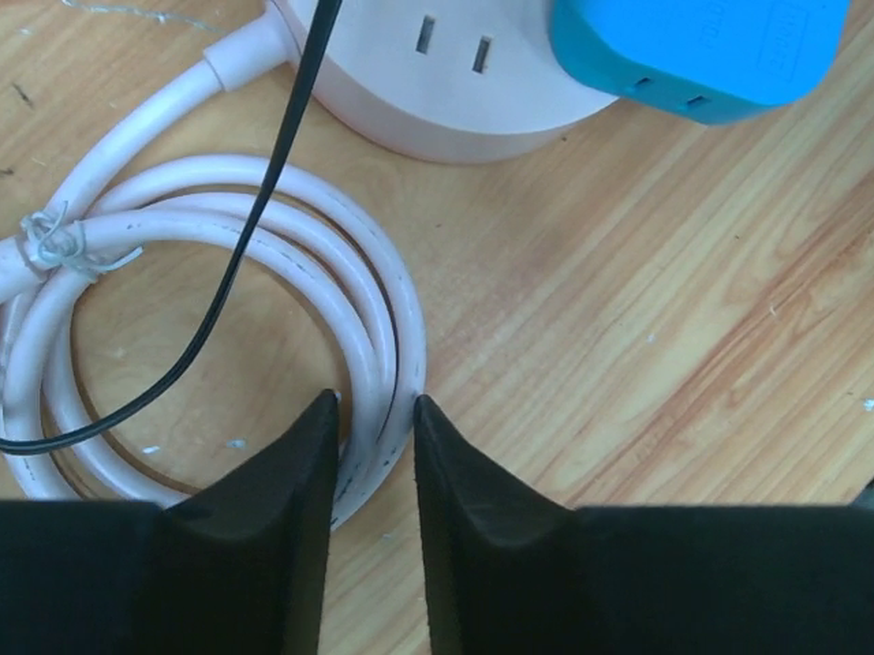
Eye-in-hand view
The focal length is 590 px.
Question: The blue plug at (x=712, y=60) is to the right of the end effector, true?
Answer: yep

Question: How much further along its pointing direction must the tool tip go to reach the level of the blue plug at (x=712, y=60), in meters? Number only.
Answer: 0.033

